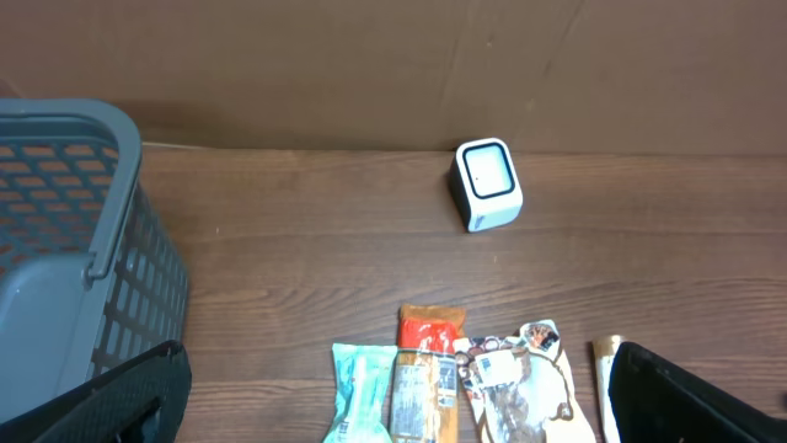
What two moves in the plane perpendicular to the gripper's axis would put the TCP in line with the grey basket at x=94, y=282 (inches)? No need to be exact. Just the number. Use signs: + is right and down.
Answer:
[-9, 4]
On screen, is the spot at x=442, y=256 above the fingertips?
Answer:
yes
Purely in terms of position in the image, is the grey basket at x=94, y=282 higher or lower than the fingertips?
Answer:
higher
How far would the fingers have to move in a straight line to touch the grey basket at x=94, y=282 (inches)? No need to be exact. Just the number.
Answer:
12
